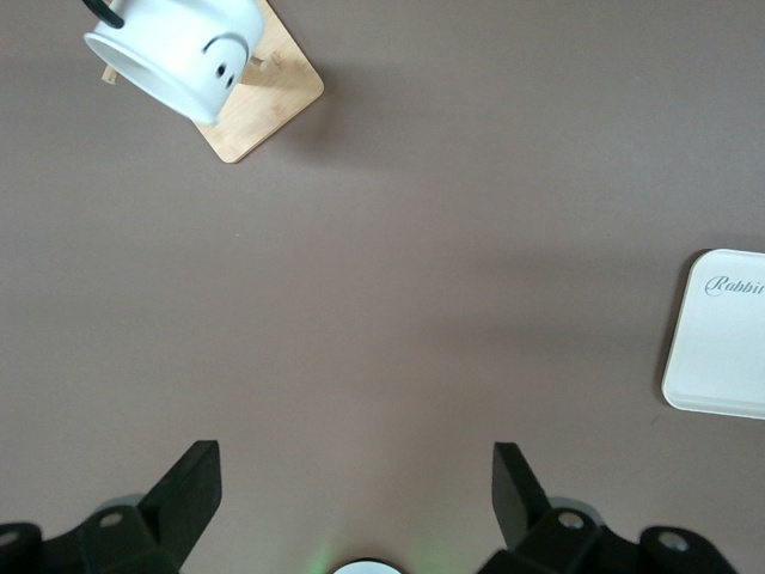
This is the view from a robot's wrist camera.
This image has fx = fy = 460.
After a 6 centimetres push forward along its pointing axis, is the end effector still shy of the white cup? Answer yes or no.
Answer: Yes
Relative to my fingertips, how far to the side is the white cup? Roughly is fine.
Answer: Left: 12 centimetres
Which way should you move, and how far in each direction, so you point directly at the handle? Roughly is fine.
Answer: Left: 16 centimetres, up: 22 centimetres
What is the up/down distance the TCP must travel in the tool frame to align with the white cup? Roughly is fine.
Answer: Up: 21 centimetres
